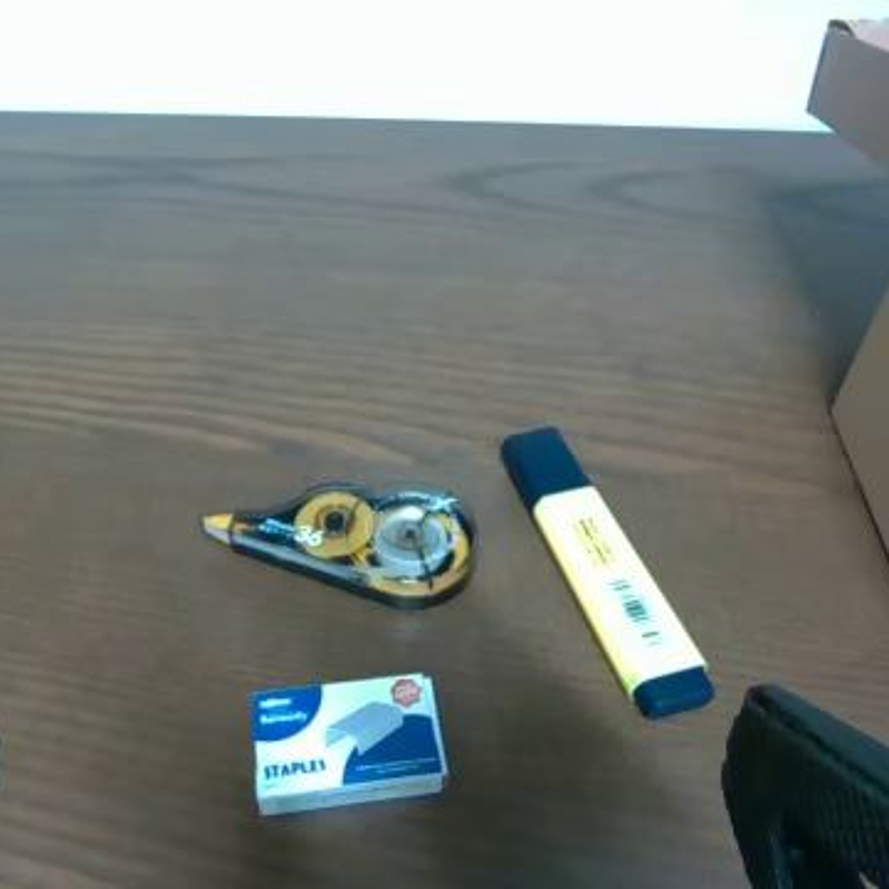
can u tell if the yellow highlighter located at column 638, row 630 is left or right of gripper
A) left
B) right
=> B
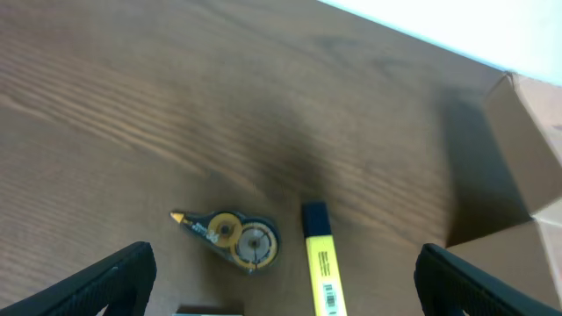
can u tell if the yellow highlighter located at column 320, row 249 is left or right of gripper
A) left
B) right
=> B
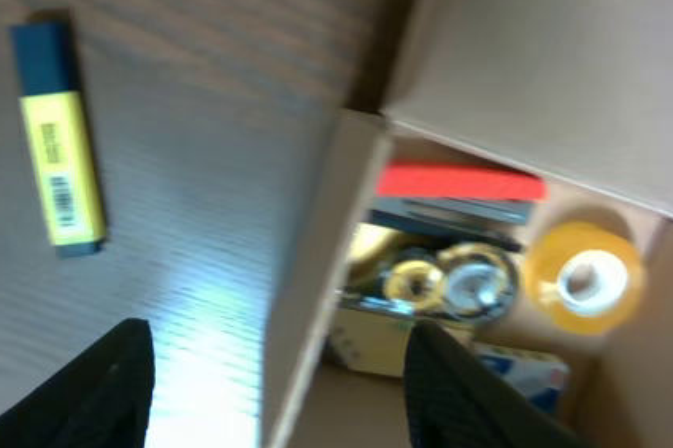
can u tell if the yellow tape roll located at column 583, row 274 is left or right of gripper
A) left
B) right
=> B
